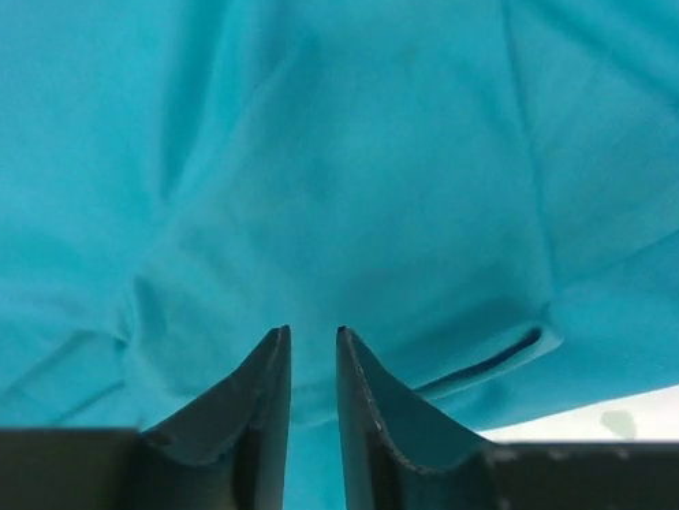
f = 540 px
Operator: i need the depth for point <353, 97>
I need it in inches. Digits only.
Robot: 6.6
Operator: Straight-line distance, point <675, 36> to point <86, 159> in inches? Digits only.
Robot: 7.3
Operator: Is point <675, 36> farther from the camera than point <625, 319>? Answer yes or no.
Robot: no
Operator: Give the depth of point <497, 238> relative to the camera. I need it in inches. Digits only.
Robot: 6.8
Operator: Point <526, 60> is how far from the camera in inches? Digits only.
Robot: 6.3
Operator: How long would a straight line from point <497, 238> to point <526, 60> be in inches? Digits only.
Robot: 2.1
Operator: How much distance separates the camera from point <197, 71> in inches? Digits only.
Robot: 6.8
